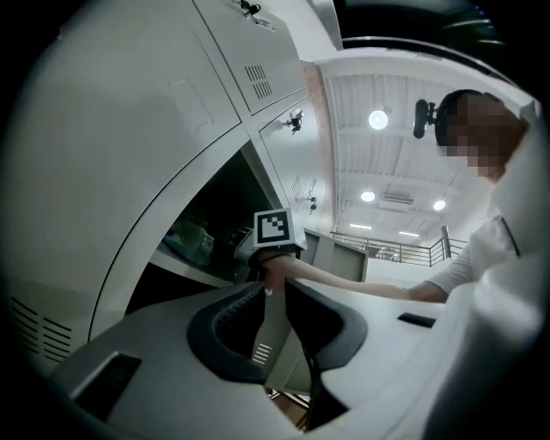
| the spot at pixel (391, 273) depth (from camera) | 11 ft |
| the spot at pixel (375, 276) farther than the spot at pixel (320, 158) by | 10 ft |
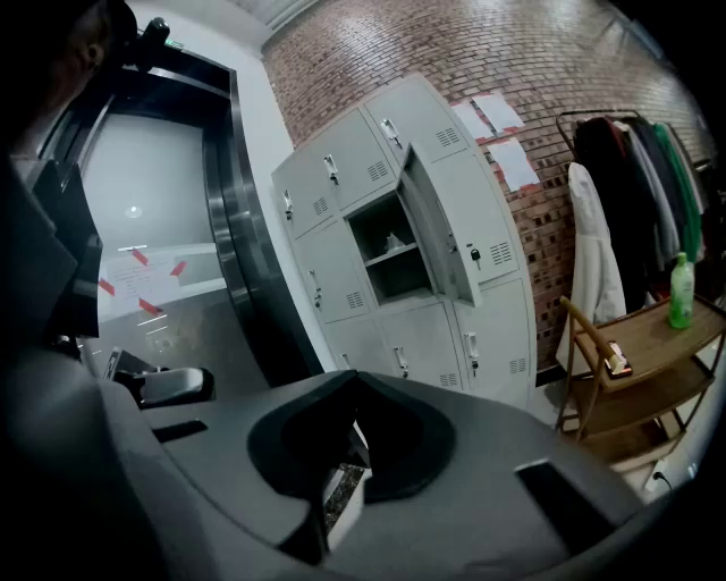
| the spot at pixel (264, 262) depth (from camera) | 2 ft |
